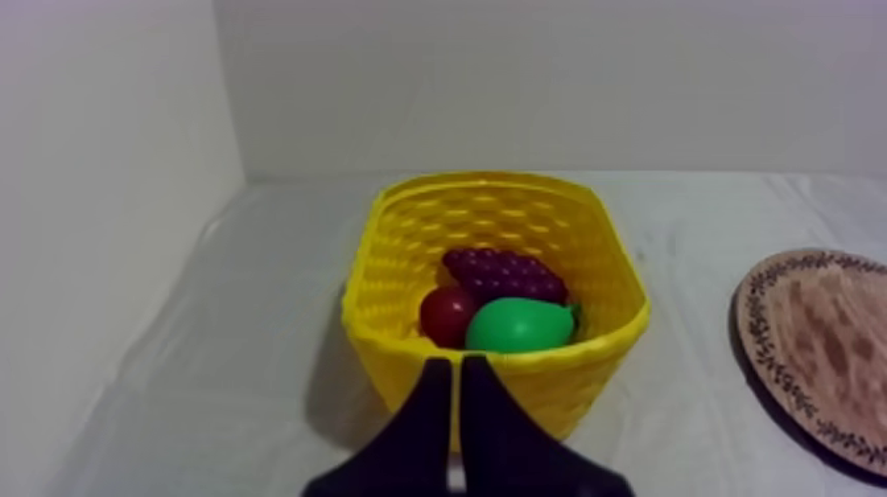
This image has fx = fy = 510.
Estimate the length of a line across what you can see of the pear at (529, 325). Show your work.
Actual span ≈ 7.8 cm
Edges: (469, 325), (573, 325)
Span in pixels = 573 - 469 = 104 px
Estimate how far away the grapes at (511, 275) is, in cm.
43.6
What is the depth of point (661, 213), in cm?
56.2
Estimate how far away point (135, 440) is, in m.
0.339
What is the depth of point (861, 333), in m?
0.339
